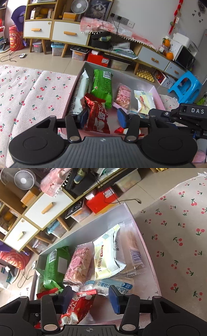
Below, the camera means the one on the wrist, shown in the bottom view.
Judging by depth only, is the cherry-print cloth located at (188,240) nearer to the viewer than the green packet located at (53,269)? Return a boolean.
True
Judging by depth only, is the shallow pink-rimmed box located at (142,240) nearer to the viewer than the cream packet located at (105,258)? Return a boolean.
True
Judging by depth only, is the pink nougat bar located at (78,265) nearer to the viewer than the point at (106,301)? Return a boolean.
False
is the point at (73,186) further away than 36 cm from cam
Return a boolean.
True
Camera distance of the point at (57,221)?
Depth: 1.064 m.
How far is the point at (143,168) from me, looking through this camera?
Roughly 0.934 m.
